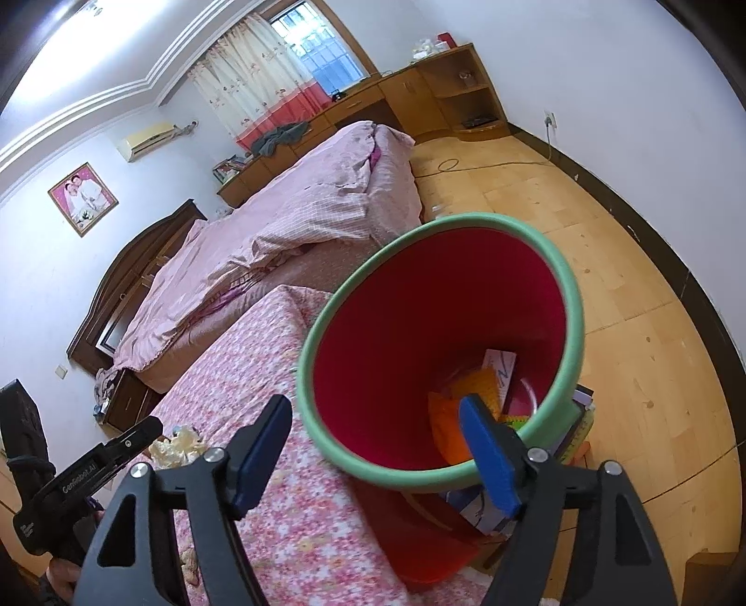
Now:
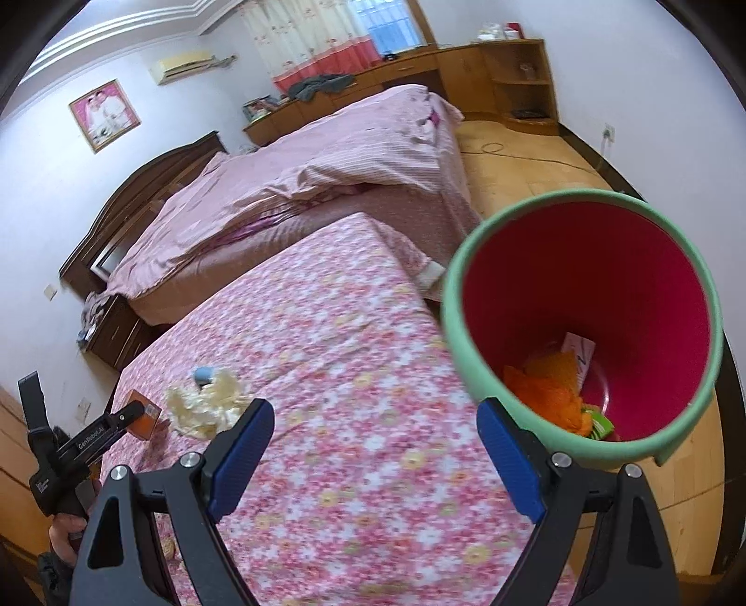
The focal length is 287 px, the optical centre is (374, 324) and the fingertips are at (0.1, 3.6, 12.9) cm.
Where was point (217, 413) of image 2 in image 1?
[181, 455]
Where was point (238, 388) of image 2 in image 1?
[196, 438]
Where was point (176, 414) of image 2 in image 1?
[156, 458]
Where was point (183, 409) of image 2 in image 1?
[160, 454]
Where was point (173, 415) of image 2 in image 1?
[155, 458]
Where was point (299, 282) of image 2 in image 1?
[235, 355]
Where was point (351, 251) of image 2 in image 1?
[266, 324]
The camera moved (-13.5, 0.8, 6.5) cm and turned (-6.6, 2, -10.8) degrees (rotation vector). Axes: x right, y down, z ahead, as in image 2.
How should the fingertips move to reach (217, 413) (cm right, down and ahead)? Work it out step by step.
Same point in image 1: (181, 455)
Lens distortion: too large to triangulate
Depth ≈ 19.2 cm
Right of the camera ≈ -12.2 cm
Down from the camera ≈ 7.0 cm
From the fingertips = (right, down, depth) - fingertips = (-12.2, 7.0, 19.2) - (0.1, 3.6, 12.9) = (-12.3, 3.4, 6.3) cm
Would the fingertips close on that exact spot? no
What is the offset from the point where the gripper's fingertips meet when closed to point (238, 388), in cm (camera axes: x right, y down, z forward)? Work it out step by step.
Same point in image 1: (196, 438)
Lens distortion: too large to triangulate
Depth ≈ 21.6 cm
Right of the camera ≈ -11.3 cm
Down from the camera ≈ 5.4 cm
From the fingertips = (right, down, depth) - fingertips = (-11.3, 5.4, 21.6) - (0.1, 3.6, 12.9) = (-11.4, 1.8, 8.7) cm
Would the fingertips close on that exact spot? no
